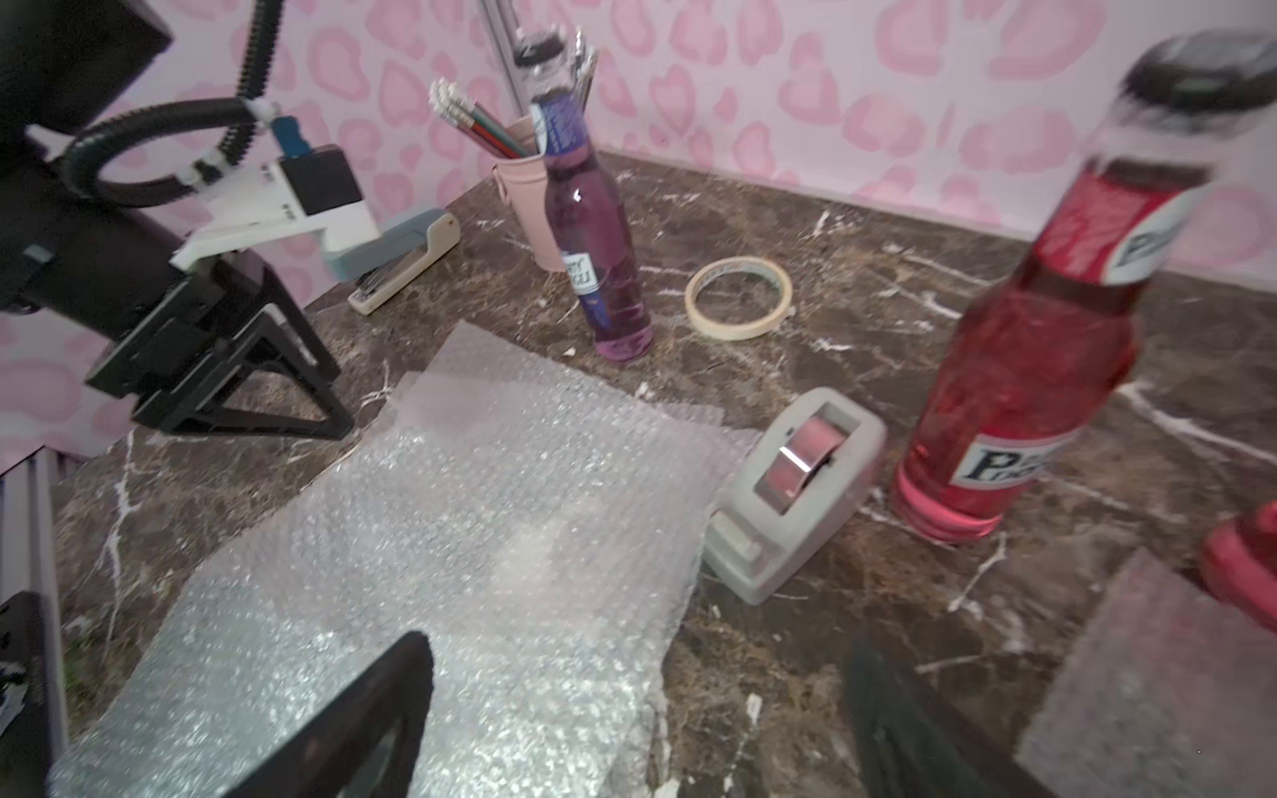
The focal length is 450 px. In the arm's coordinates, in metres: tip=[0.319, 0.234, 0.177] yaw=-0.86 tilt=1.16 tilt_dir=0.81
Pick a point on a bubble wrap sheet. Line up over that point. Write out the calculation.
Bubble wrap sheet: at (503, 527)
Going straight down, the gripper lands at: (712, 737)
Gap right in the picture ≈ -0.136 m
Gap up in the picture ≈ 0.115 m
Picture right, in the arm's axes = (cos(yaw), sin(yaw)) = (cos(-0.86), sin(-0.86)) = (0.652, -0.758)
Picture up, in the arm's axes = (-sin(yaw), cos(yaw)) = (0.758, 0.652)
Move = gap right × picture right + gap up × picture up = -0.136 × (0.652, -0.758) + 0.115 × (0.758, 0.652) = (-0.002, 0.178) m
New position = tip + move = (0.319, 0.234) + (-0.002, 0.178) = (0.317, 0.412) m
Length of the move = √((-0.002)² + 0.178²) = 0.178 m
Already lined up (within 0.02 m)? 0.178 ≥ 0.02, so no
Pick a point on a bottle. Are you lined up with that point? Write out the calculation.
Bottle: at (582, 197)
Going straight down, the gripper lands at: (712, 737)
Gap right in the picture ≈ -0.043 m
Gap up in the picture ≈ 0.250 m
Picture right, in the arm's axes = (cos(yaw), sin(yaw)) = (cos(-0.86), sin(-0.86)) = (0.652, -0.758)
Picture up, in the arm's axes = (-sin(yaw), cos(yaw)) = (0.758, 0.652)
Move = gap right × picture right + gap up × picture up = -0.043 × (0.652, -0.758) + 0.250 × (0.758, 0.652) = (0.161, 0.196) m
New position = tip + move = (0.319, 0.234) + (0.161, 0.196) = (0.480, 0.430) m
Length of the move = √(0.161² + 0.196²) = 0.254 m
Lined up (within 0.02 m)? 0.254 ≥ 0.02, so no
